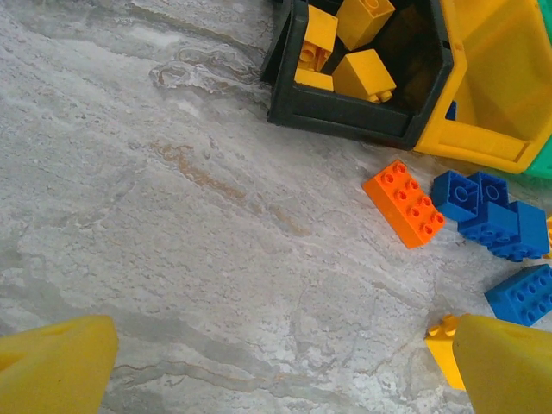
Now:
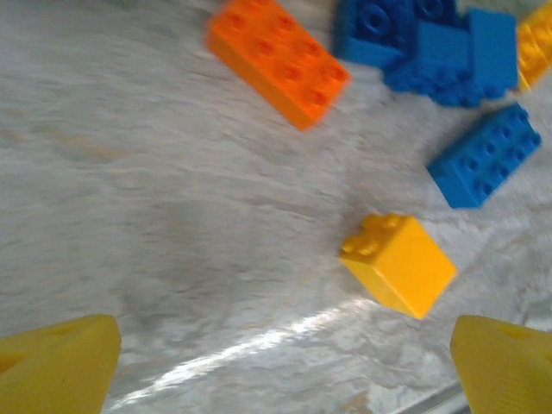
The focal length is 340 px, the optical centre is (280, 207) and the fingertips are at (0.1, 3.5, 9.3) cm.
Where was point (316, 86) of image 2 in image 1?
[428, 224]
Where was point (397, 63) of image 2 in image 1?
[470, 221]
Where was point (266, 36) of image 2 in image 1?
[403, 189]
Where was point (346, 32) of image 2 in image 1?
[446, 198]
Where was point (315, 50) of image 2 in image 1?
[428, 203]
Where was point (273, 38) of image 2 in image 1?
[407, 191]
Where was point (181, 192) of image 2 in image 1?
[335, 266]
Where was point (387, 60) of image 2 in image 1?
[465, 218]
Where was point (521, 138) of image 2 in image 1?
out of view
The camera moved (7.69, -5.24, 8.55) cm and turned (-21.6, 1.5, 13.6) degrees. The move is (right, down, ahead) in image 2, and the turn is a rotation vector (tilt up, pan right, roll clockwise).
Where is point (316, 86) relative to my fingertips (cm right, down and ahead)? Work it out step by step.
Same point in image 1: (428, 224)
Lens distortion: small
Corrected for the turn = (428, 224) rotated by (21.6, -1.5, -13.6) degrees = (412, 56)
Parallax in x = 412 - 316 = 96 px
Pixels from centre = 412 - 280 = 132 px
Depth = (focal length * move right - pixels from centre * move ahead) / parallax = (340 * 7.69 - 132 * 8.55) / 96 = (2614.6 - 1128.6) / 96 = 1486 / 96 = 15.5 cm
Right of the camera = (x - centre x) * depth / focal length = (316 - 280) * 15.5 / 340 = 1.6 cm
Down from the camera = (y - centre y) * depth / focal length = (86 - 207) * 15.5 / 340 = -5.5 cm
From the fingertips = (right, down, depth) - fingertips = (1.6, -5.5, 15.5) - (0.1, 3.5, 9.3) = (1.5, -9.0, 6.2) cm
Between the fingers? no
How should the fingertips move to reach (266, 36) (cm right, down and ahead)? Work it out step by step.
Same point in image 1: (403, 189)
Lens distortion: small
Corrected for the turn = (403, 189) rotated by (21.6, -1.5, -13.6) degrees = (382, 21)
Parallax in x = 382 - 266 = 116 px
Pixels from centre = 382 - 280 = 102 px
Depth = (focal length * move right - pixels from centre * move ahead) / parallax = (340 * 7.69 - 102 * 8.55) / 116 = (2614.6 - 872.1) / 116 = 1742.5 / 116 = 15.0 cm
Right of the camera = (x - centre x) * depth / focal length = (266 - 280) * 15.0 / 340 = -0.6 cm
Down from the camera = (y - centre y) * depth / focal length = (36 - 207) * 15.0 / 340 = -7.5 cm
From the fingertips = (right, down, depth) - fingertips = (-0.6, -7.5, 15.0) - (0.1, 3.5, 9.3) = (-0.7, -11.0, 5.7) cm
Between the fingers? no
